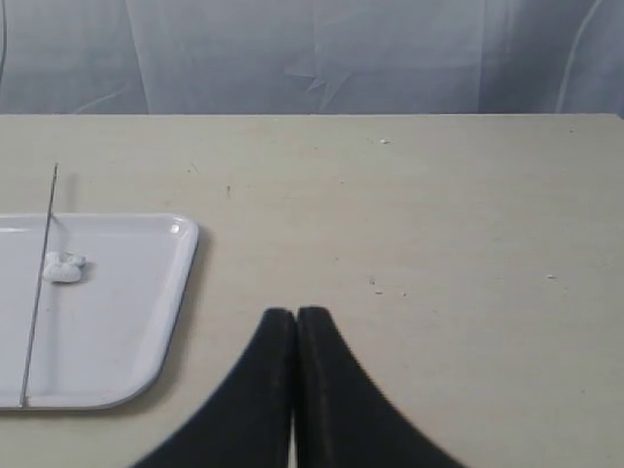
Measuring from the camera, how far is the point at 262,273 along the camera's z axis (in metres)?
0.424

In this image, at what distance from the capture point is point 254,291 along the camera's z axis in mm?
408

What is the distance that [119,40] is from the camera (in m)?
0.728

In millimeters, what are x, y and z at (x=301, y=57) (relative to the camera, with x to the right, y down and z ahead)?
(-13, -227, 718)

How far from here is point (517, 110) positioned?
2.410ft

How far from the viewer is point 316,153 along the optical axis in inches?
23.20

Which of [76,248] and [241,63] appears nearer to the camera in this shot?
[76,248]

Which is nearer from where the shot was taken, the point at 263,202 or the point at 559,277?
the point at 559,277

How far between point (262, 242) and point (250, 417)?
15.03 inches

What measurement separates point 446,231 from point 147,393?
0.866ft

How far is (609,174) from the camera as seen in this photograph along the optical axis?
543mm

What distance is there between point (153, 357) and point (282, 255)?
132 millimetres

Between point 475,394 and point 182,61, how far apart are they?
57.6 cm

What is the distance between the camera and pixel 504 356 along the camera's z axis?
0.358 metres

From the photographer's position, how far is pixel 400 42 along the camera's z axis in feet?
2.281

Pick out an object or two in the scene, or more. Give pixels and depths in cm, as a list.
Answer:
- tray (152,338): 36.5 cm
- skewer (38,291): 40.1 cm

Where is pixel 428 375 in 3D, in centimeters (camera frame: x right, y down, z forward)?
(6.9, 8.3, 34.6)

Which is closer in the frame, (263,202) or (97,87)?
(263,202)
